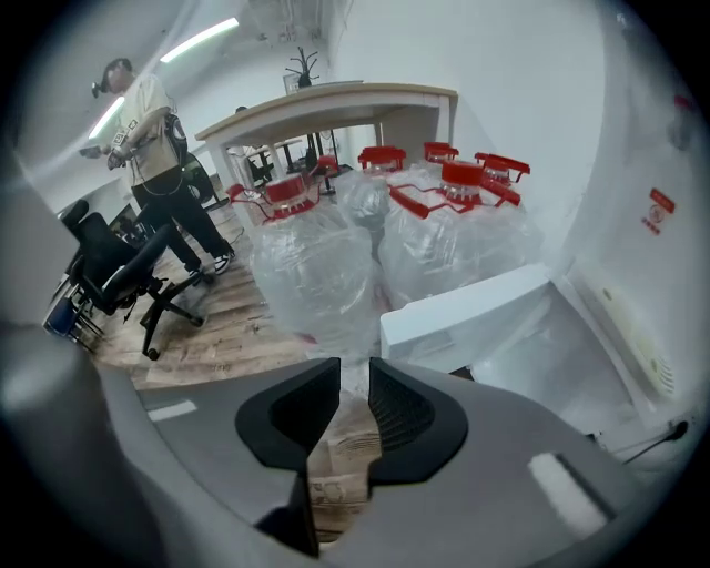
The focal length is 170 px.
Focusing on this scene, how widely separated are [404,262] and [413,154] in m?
0.969

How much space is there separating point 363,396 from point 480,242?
483 millimetres

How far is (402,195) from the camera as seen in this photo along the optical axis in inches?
8.81

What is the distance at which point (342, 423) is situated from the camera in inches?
15.41

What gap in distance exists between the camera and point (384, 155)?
1.060ft

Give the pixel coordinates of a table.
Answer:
[332, 112]

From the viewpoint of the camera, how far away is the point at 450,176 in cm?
20.1

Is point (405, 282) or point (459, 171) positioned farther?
point (405, 282)

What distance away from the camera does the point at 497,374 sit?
0.932 feet

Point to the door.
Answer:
[466, 317]

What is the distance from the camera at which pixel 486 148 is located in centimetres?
39.1

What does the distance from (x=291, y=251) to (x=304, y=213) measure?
6.4cm

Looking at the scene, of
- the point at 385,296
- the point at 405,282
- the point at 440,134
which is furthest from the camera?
the point at 440,134

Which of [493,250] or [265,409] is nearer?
[265,409]

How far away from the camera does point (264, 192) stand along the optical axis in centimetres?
24.1

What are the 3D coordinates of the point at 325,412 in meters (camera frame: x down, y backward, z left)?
(0.087, -0.093, 0.019)

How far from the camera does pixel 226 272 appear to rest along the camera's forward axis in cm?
104.2

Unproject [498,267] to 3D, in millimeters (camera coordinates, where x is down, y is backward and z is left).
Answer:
(-18, -213, -224)

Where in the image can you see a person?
(145,145)

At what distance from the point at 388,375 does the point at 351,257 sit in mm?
227
